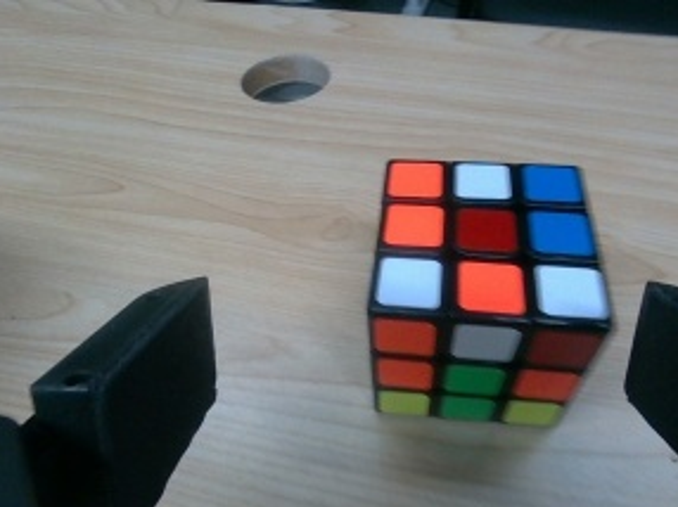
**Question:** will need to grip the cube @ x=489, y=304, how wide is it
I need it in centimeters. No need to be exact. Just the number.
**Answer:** 6

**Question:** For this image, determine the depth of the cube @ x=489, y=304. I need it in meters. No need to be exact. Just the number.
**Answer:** 0.12

